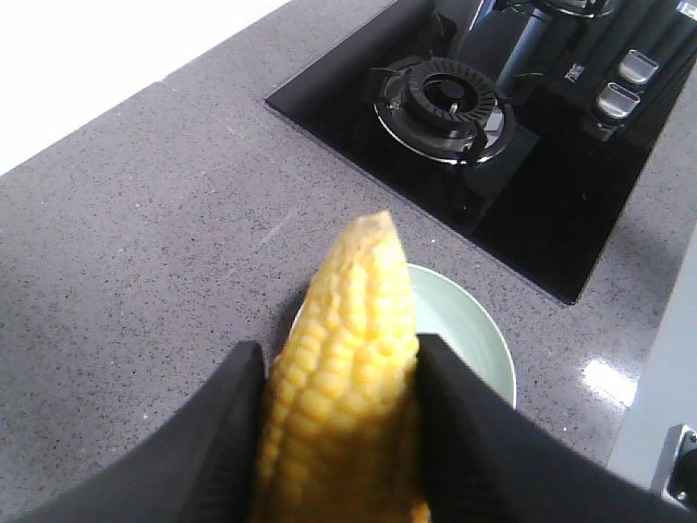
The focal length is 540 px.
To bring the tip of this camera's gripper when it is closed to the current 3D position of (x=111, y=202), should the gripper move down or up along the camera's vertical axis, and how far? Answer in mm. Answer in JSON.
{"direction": "up", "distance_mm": 61}

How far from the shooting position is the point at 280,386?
0.10m

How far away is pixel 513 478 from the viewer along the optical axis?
6.8 cm

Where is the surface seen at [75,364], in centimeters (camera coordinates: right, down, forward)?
(-21.2, 10.5, 43.5)

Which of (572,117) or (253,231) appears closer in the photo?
(253,231)

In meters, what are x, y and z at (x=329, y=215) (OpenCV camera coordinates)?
(-0.010, -0.020, 0.565)

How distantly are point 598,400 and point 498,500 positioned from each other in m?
0.50

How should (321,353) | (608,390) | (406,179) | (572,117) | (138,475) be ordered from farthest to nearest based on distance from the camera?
(572,117)
(406,179)
(608,390)
(321,353)
(138,475)

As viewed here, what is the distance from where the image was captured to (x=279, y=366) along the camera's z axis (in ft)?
0.36

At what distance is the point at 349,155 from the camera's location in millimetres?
614

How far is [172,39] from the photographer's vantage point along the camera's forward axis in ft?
2.01

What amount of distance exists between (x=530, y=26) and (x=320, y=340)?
2.774 feet

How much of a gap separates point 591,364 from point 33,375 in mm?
490

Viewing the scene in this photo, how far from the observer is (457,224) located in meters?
0.58

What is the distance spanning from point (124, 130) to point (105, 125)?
0.02 meters

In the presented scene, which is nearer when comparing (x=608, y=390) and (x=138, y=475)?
(x=138, y=475)

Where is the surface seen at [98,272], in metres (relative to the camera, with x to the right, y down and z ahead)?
(-0.215, 0.035, 0.482)

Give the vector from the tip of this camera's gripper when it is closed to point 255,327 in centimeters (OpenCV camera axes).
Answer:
(-7.5, 5.3, 35.9)

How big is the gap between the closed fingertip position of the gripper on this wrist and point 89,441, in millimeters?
363

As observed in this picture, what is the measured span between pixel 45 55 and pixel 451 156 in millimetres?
424

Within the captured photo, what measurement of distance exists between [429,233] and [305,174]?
149mm

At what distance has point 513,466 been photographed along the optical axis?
7.2 centimetres

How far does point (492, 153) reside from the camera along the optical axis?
0.64 meters

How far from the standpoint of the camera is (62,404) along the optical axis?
416 millimetres

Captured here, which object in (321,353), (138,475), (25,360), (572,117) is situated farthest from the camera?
(572,117)

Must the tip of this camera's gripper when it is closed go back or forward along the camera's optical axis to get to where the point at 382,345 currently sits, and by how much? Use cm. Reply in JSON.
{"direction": "back", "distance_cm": 1.9}

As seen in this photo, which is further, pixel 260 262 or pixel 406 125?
pixel 406 125
